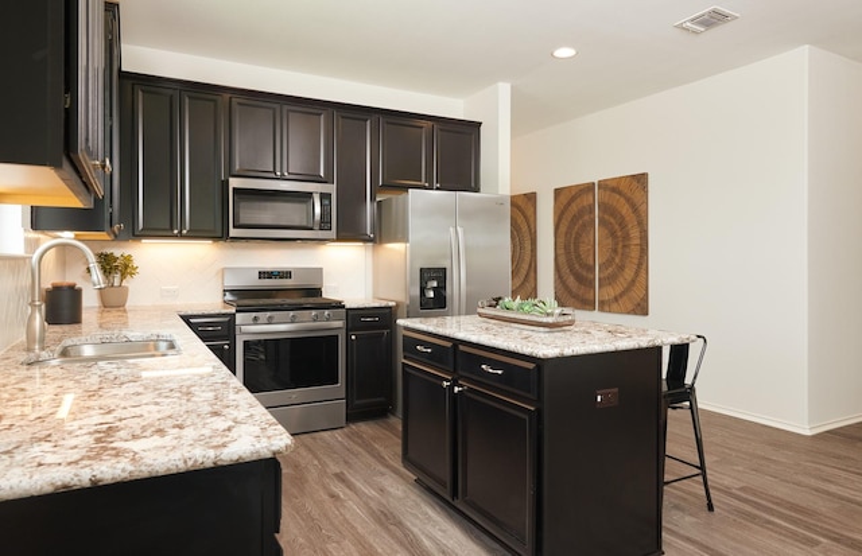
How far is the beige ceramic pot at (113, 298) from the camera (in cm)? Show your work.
Edges: (98, 295), (128, 295)
Physical size ≈ 20.6 cm
Size in the image = 128 − 98 = 30 px
Focal length ≈ 580 px
Depth = focal length × physical size / size in the image = 580 × 20.6 / 30 = 398.3 cm
